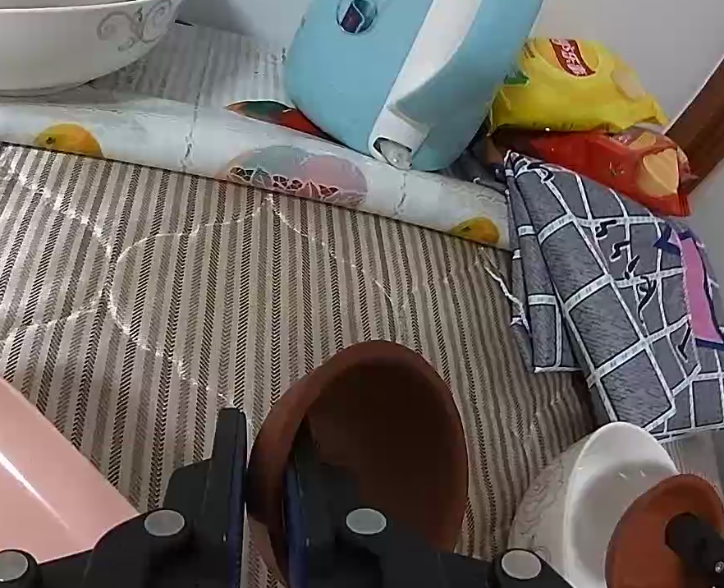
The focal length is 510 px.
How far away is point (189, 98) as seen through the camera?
294 mm

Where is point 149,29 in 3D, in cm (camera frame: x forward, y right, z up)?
(22.4, -10.6, 14.2)

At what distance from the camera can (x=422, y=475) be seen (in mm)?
138

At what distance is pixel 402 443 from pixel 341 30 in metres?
0.24

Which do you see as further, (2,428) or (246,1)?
(246,1)

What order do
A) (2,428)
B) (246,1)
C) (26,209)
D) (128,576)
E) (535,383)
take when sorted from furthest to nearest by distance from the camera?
(246,1), (535,383), (26,209), (2,428), (128,576)

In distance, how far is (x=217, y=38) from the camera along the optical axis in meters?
0.35

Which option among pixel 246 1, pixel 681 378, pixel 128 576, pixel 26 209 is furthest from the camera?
pixel 246 1

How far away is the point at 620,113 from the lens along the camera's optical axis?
367 millimetres

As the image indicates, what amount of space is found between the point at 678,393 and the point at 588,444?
0.697ft

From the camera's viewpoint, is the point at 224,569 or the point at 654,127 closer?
the point at 224,569

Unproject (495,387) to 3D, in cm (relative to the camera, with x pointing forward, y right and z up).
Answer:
(27.5, 7.6, -5.1)

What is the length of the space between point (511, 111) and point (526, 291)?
150mm

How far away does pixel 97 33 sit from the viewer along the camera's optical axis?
0.629ft

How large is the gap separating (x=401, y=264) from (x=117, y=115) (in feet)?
0.58

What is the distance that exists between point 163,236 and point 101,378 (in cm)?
8.0

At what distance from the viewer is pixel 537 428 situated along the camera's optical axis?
0.27 metres

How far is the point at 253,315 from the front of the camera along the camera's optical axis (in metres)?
0.23

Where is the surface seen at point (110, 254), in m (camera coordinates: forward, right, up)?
(0.211, -0.115, 0.019)

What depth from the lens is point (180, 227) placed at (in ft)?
0.78

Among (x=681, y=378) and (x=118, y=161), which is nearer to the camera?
(x=118, y=161)

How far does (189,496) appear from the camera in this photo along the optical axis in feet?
0.28

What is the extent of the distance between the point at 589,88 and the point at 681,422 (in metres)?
0.27
